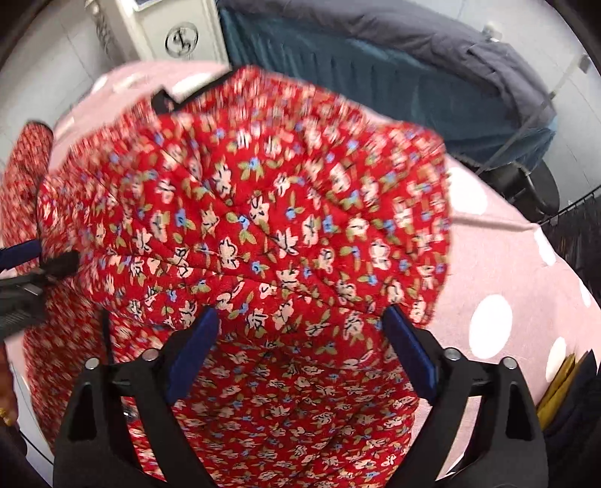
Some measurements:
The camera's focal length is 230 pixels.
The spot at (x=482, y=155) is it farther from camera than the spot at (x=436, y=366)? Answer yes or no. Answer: yes
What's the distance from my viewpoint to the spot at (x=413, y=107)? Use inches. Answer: 22.2 inches
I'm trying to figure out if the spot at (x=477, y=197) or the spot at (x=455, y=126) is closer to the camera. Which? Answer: the spot at (x=477, y=197)
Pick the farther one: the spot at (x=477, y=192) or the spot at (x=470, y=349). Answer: the spot at (x=477, y=192)
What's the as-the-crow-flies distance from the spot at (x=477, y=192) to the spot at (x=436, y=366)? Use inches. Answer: 11.7 inches
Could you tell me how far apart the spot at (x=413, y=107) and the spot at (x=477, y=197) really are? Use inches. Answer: 19.7 inches
